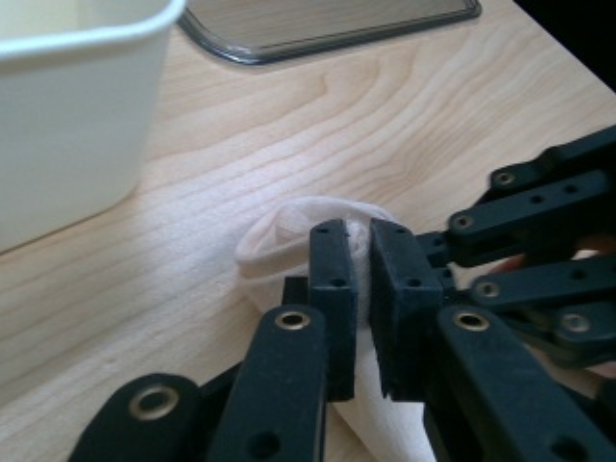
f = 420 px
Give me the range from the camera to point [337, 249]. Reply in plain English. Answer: Approximately 0.090 m.
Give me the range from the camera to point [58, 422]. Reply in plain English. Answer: Approximately 0.114 m.
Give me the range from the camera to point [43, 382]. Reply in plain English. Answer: Approximately 0.118 m.
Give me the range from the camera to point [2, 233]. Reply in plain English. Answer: Approximately 0.119 m.
